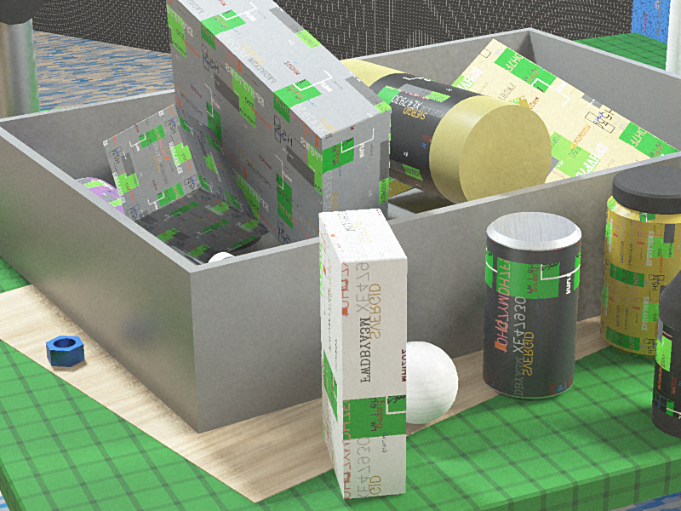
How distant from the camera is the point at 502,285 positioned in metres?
1.061

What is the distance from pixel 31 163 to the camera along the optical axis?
1229mm

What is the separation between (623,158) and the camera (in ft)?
4.492

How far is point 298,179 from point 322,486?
25.5 centimetres

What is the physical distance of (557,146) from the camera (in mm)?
1359

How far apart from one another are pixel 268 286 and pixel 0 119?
400 mm

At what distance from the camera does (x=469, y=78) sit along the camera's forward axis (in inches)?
54.58

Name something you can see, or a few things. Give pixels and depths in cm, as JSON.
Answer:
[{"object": "bottle", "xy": [457, 137], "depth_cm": 115.0}, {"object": "nut", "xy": [65, 351], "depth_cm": 114.3}]

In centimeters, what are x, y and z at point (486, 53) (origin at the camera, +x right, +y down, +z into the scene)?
(13.5, -18.7, 141.3)

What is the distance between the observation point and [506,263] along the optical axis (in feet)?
3.455

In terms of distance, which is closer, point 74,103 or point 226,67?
point 226,67

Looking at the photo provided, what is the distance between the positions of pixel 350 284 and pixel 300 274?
144mm

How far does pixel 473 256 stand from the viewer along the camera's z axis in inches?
44.57

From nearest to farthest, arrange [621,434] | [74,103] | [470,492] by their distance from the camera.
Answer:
[470,492], [621,434], [74,103]

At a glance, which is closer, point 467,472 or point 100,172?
point 467,472

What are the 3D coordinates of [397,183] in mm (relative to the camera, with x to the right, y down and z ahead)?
(53, -67, 1434)

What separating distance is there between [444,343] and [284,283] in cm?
15.8

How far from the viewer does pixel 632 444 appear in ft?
3.385
